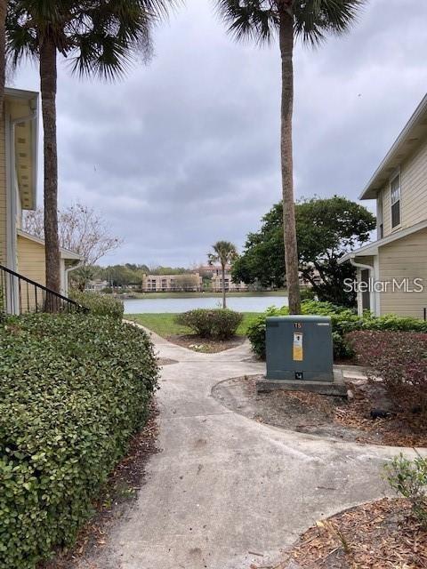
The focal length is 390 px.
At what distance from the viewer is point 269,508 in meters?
2.72

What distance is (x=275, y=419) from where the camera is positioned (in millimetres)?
4633

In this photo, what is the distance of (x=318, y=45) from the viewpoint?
32.2 ft

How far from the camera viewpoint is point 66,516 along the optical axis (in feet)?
6.59

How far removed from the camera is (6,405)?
6.96 ft

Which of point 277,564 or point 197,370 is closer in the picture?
point 277,564

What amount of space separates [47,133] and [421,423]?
835 cm

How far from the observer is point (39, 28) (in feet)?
24.8

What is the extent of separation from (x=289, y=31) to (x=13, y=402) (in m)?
9.29

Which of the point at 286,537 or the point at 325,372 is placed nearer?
the point at 286,537

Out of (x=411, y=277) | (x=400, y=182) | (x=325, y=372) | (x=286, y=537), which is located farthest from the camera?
(x=400, y=182)

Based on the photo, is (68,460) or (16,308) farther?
(16,308)

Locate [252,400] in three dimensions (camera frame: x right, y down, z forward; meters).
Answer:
(0.53, 1.59, 5.34)

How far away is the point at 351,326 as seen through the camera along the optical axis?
8500mm

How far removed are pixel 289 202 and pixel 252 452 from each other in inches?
233

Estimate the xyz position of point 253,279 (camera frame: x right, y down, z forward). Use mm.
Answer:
(2008, -248, 19734)

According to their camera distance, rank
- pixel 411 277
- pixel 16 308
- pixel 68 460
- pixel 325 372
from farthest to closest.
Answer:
1. pixel 411 277
2. pixel 16 308
3. pixel 325 372
4. pixel 68 460

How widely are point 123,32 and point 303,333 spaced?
25.3ft

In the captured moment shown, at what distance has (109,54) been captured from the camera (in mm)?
9203

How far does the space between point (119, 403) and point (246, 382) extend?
12.6 ft

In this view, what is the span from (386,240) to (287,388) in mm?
5895

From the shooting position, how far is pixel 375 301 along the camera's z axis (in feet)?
34.0

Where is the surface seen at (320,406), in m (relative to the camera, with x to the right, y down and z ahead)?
(1.38, 1.57, 5.00)
